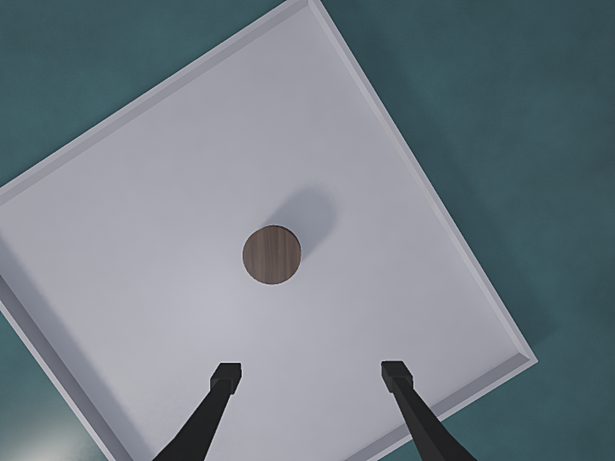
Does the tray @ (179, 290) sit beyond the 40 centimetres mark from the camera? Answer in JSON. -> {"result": false}
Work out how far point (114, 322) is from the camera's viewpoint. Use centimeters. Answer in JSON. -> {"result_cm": 24.9}
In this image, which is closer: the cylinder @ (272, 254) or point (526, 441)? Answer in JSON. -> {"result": "cylinder @ (272, 254)"}
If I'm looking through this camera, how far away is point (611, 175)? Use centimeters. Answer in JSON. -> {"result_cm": 25.0}
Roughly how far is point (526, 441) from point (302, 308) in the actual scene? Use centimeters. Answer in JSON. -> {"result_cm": 20.3}
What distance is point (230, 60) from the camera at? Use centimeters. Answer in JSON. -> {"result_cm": 23.8}
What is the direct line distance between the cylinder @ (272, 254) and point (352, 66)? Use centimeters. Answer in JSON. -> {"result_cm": 13.7}
